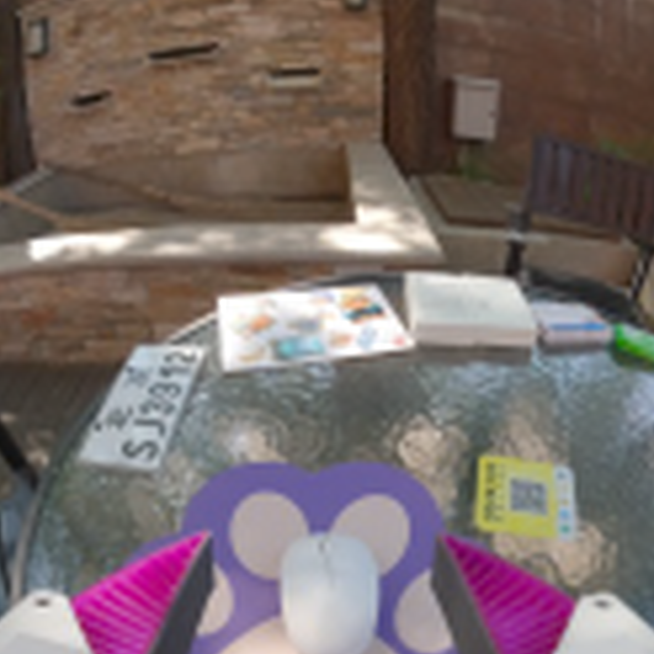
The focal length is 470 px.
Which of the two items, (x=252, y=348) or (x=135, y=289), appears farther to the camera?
(x=135, y=289)

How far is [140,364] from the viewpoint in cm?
47.6

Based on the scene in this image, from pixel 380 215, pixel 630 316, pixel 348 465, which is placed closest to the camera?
pixel 348 465

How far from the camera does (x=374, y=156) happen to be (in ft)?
8.12

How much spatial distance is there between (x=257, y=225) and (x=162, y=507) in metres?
1.31

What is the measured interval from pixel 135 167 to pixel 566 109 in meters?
3.21

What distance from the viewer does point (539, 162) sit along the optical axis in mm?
1291

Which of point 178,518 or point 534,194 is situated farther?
point 534,194

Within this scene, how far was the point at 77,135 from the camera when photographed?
2832 mm

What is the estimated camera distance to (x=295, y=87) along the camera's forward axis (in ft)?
8.96

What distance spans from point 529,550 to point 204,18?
10.492 feet

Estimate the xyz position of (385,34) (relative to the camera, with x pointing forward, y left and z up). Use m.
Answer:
(2.504, -0.372, 1.867)

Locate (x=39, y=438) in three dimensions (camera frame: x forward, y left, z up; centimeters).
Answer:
(132.6, 97.4, -35.7)

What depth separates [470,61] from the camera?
109.40 inches

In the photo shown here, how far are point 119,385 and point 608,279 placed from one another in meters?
2.62

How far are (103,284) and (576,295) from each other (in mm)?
1543

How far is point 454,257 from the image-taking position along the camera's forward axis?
222.6cm

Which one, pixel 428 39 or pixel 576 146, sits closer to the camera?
pixel 576 146

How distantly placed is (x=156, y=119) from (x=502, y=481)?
3197 mm

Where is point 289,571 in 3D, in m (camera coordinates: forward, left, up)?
(0.251, 0.022, -0.146)

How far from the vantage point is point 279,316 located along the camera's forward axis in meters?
0.56

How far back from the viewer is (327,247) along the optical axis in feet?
4.56

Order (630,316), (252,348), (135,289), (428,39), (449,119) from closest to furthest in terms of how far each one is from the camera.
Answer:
(252,348), (630,316), (135,289), (428,39), (449,119)
